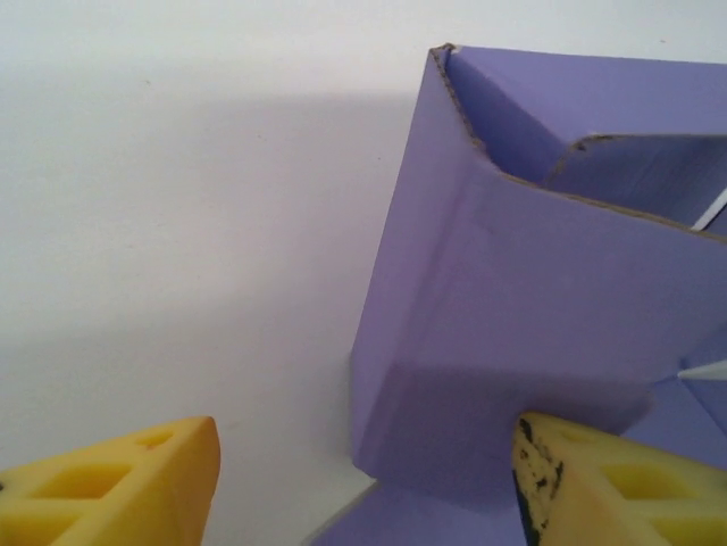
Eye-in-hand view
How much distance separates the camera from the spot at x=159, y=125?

17.1 cm.

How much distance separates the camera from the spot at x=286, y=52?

20.8 cm.

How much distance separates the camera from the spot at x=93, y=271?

14.2 cm.

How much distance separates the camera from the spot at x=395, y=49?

23.3 cm.

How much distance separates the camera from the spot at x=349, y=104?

20.6 cm.

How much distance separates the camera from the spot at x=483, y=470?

10.8 cm.

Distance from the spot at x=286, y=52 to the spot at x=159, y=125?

7.3 cm.

